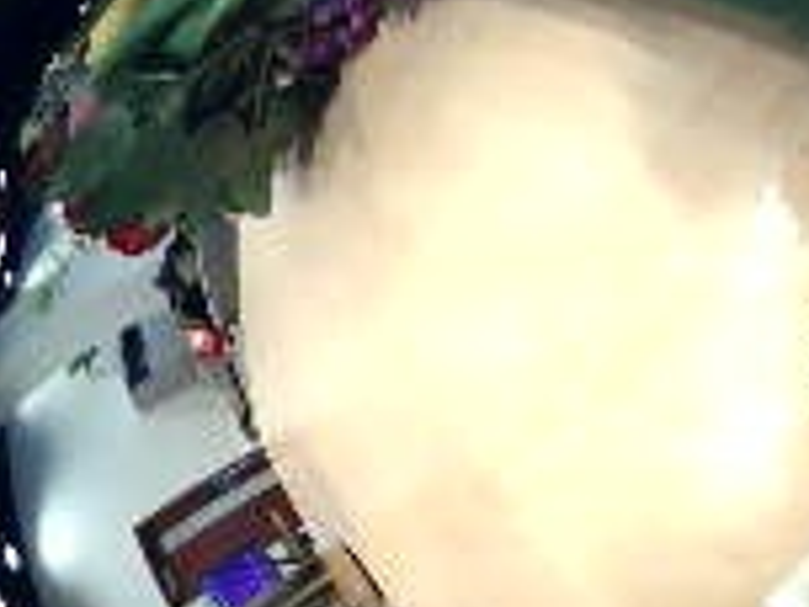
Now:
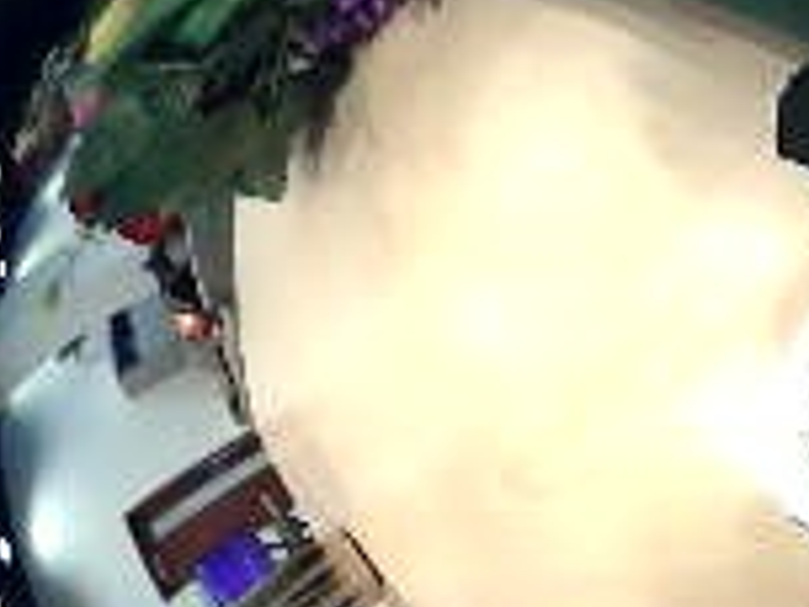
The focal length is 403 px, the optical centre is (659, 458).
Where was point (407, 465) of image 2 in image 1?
[405, 484]
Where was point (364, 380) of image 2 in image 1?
[363, 397]
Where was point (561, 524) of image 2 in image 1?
[555, 548]
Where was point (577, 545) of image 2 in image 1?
[571, 570]
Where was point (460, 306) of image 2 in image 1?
[451, 324]
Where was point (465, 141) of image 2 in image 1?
[453, 156]
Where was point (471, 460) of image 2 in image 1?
[465, 480]
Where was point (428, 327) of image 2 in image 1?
[421, 346]
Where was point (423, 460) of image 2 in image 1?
[420, 479]
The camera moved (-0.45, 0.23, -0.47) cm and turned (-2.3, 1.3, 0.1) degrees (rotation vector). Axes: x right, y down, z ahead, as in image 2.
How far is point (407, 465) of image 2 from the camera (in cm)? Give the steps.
Match in image 1: (405, 484)
Lens distortion: too large to triangulate
Depth by eye ~ 19.5 cm
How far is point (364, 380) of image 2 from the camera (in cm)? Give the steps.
Match in image 1: (363, 397)
Lens distortion: too large to triangulate
Depth by eye ~ 17.8 cm
